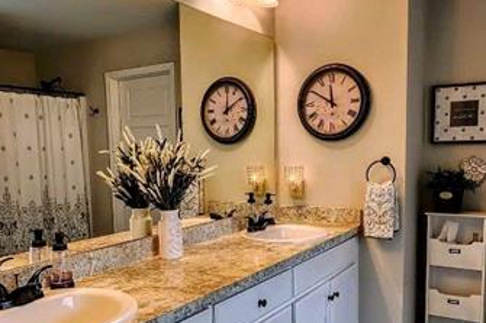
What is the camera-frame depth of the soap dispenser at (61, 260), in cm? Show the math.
Edge pixels: (61, 231), (61, 288)
Actual span across the view: about 20.6 cm
Span in pixels = 288 - 231 = 57 px
Focal length: about 470 px
Distance from the camera = focal length * actual span / span in pixels = 470 * 20.6 / 57 = 169.9 cm
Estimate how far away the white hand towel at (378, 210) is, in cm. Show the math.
Edge pixels: (381, 183), (382, 240)
Actual span across the view: about 31.7 cm
Span in pixels = sqrt((382 - 381)^2 + (240 - 183)^2) = 57 px
Distance from the camera = focal length * actual span / span in pixels = 470 * 31.7 / 57 = 261.4 cm
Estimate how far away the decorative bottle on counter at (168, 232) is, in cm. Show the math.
Edge pixels: (169, 210), (171, 260)
Actual span across the view: about 22.8 cm
Span in pixels = sqrt((171 - 169)^2 + (260 - 210)^2) = 50 px
Distance from the camera = focal length * actual span / span in pixels = 470 * 22.8 / 50 = 214.3 cm
